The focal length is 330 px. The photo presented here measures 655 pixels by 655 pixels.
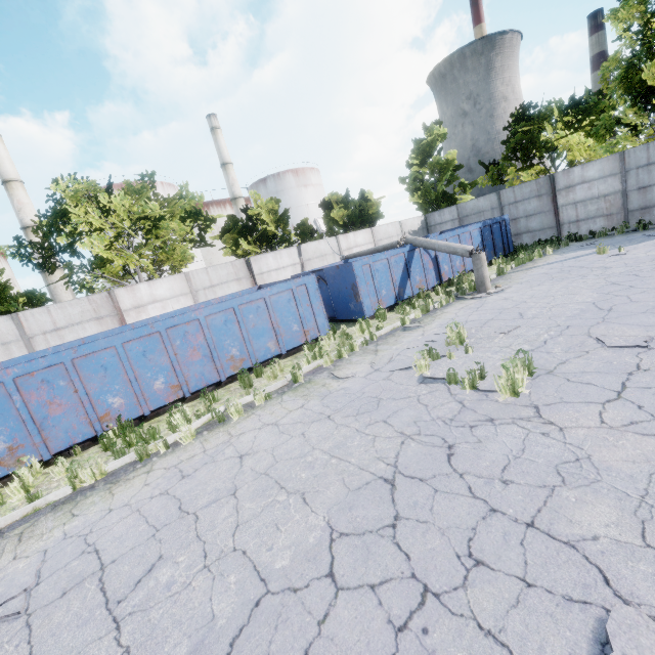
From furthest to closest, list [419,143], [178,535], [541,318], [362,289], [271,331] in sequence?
[419,143] > [362,289] > [271,331] > [541,318] > [178,535]

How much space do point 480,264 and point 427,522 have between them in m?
10.3

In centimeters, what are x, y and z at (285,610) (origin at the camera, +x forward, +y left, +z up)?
(277, 36, -239)

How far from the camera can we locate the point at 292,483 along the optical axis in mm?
4352

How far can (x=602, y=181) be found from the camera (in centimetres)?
1653

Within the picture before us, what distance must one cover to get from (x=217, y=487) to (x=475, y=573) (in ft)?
11.4

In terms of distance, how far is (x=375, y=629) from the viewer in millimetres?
2447

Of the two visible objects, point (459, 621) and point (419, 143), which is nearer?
point (459, 621)

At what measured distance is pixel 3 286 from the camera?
53.4 feet

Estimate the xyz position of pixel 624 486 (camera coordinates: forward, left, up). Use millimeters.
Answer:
(3023, -2745, -1469)

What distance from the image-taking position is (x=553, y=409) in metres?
4.37

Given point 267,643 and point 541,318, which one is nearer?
point 267,643

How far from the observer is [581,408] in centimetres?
423

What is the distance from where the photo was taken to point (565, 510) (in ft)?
9.70

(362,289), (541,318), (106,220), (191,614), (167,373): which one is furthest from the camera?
(106,220)

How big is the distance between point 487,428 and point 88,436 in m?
8.18

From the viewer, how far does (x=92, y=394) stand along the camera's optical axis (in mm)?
7414

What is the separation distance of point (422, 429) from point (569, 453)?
5.68ft

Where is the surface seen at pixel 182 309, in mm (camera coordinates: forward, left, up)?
(12469, 5514, 682)

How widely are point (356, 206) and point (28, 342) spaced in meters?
20.8

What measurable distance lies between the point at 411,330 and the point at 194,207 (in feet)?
46.2

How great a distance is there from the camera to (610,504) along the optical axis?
290 centimetres

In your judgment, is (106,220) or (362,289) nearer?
(362,289)
